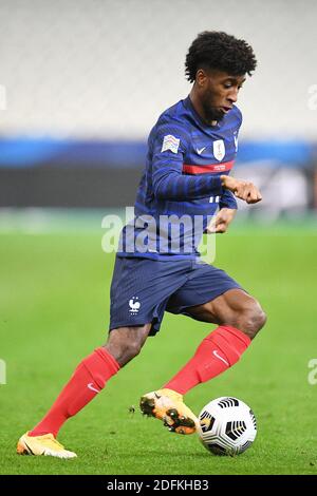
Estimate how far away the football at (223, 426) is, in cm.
1024.2
